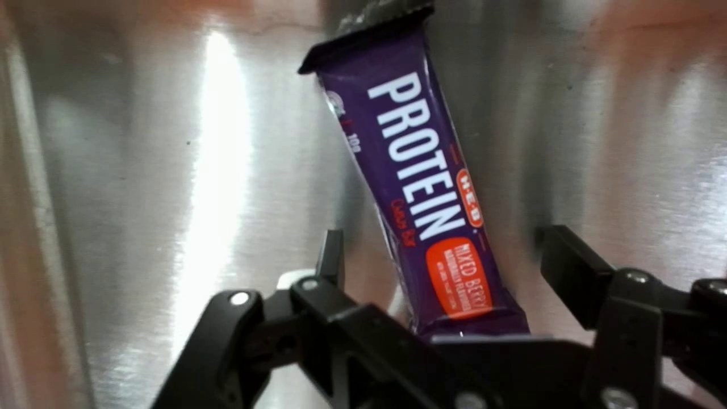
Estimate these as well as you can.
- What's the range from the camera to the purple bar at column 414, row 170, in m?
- 0.143 meters.
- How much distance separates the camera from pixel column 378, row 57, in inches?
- 5.3 inches.
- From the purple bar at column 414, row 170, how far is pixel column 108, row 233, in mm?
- 134 millimeters.
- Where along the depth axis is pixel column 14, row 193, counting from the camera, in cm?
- 15.8 centimeters.
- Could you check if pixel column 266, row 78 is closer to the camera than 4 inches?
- Nope.
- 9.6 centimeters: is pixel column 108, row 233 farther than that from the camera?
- Yep.
